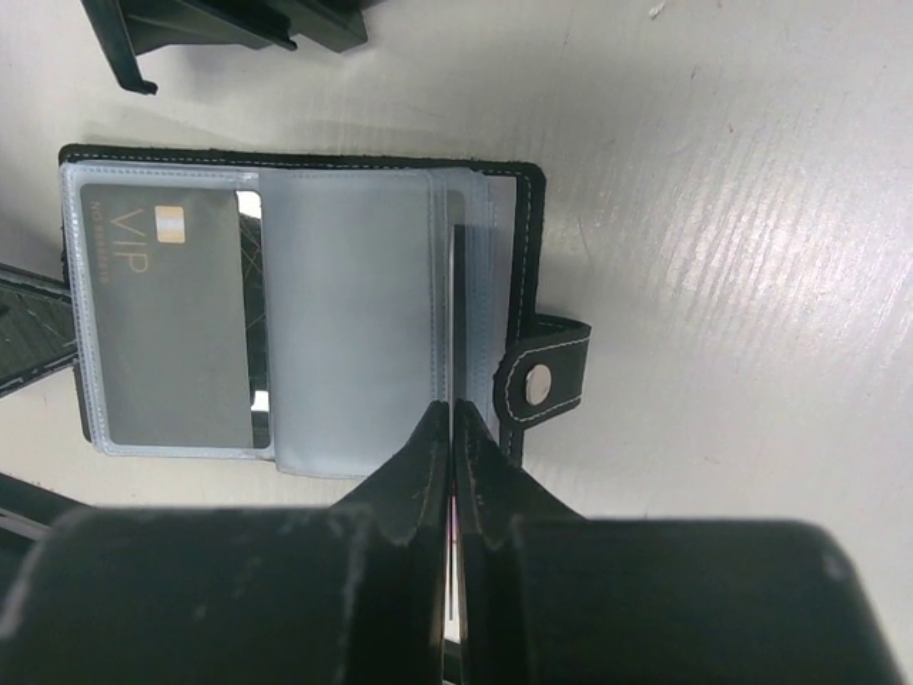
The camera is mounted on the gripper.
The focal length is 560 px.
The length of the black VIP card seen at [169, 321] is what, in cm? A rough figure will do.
close to 8 centimetres
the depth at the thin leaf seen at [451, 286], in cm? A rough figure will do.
15 centimetres.
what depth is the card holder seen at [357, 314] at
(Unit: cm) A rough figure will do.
The camera is 16 centimetres from the card holder seen at [357, 314].
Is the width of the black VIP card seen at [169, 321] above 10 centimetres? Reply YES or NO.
NO
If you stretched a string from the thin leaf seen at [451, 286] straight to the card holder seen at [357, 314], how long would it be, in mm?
The distance is about 30 millimetres.
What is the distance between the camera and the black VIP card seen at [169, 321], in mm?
Around 175 millimetres.
